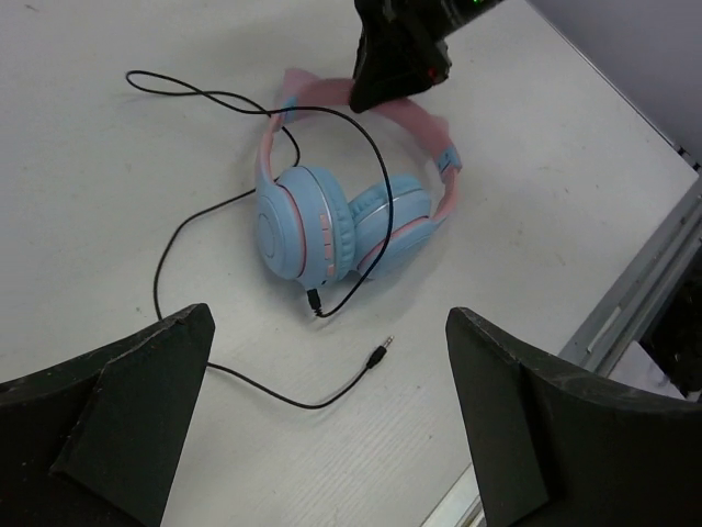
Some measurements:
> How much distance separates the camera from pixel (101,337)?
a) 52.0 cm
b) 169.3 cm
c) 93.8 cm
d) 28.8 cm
d
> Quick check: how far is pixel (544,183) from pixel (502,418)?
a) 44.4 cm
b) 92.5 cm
a
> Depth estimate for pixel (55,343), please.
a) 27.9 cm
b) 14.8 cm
a
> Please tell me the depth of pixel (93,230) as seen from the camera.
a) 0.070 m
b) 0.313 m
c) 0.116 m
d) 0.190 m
b
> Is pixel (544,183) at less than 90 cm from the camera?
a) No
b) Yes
b
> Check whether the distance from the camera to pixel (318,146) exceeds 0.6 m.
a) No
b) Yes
a
